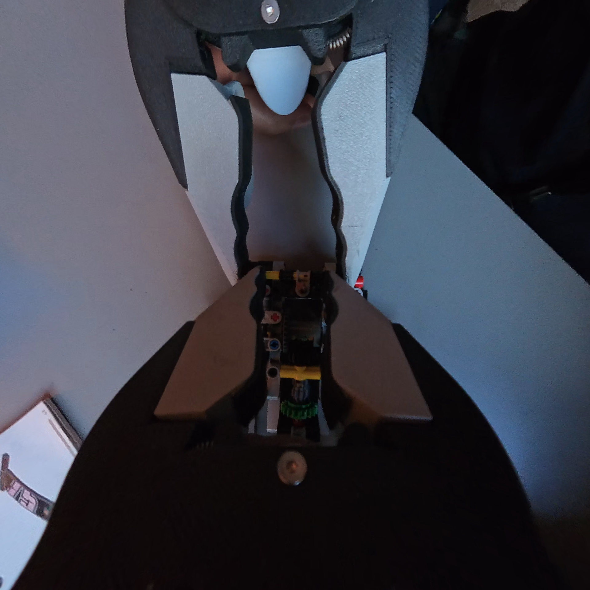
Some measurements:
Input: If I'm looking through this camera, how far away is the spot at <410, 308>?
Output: Estimated at 172 millimeters.
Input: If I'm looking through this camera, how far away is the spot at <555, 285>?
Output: Estimated at 170 millimeters.
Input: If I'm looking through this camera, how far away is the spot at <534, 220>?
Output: Estimated at 206 millimeters.
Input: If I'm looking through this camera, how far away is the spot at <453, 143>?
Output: Estimated at 247 millimeters.
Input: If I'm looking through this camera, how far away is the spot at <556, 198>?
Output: Estimated at 190 millimeters.
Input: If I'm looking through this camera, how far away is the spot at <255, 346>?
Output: Estimated at 83 millimeters.
